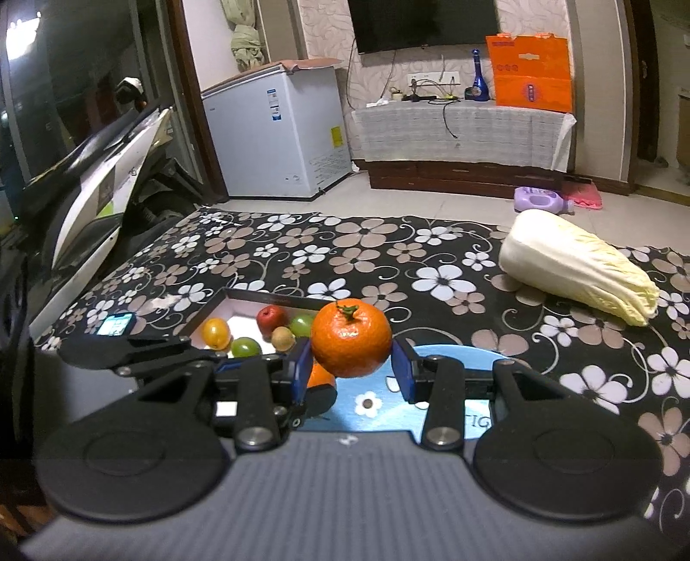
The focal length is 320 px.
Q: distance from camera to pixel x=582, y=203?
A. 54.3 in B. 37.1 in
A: A.
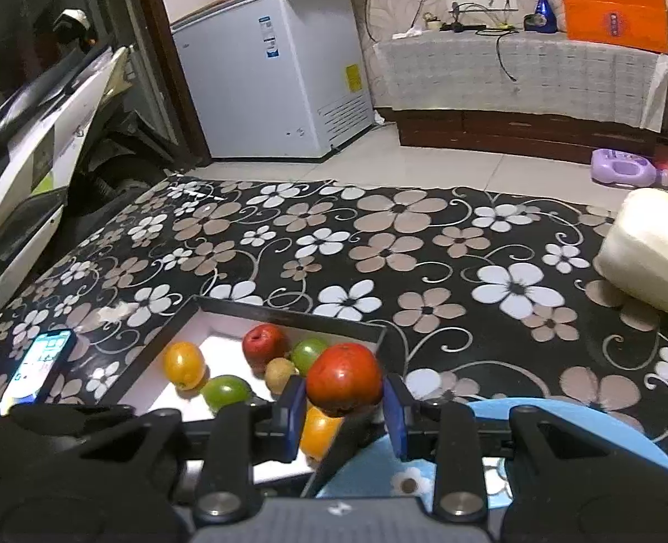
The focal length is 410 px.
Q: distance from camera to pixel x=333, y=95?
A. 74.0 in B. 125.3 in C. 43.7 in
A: A.
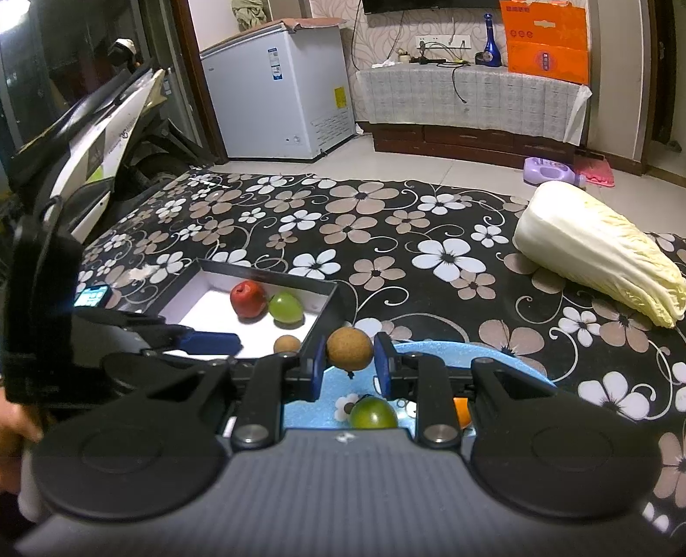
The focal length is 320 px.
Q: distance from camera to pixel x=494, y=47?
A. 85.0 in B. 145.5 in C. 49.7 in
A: C.
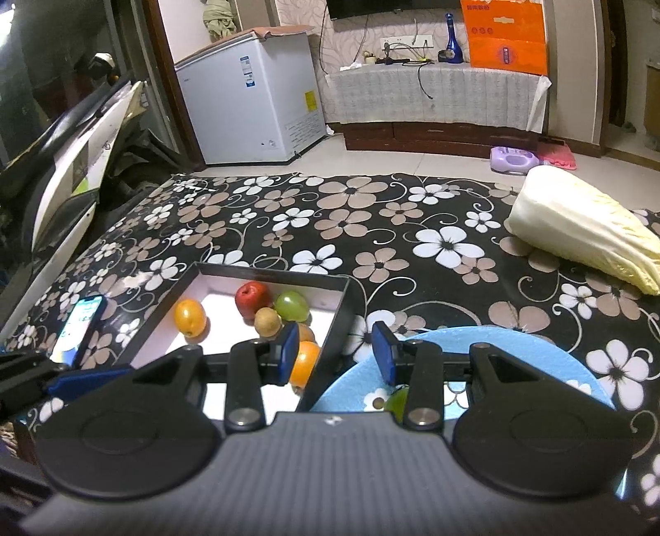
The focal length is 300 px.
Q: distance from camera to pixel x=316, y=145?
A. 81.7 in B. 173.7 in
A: A.
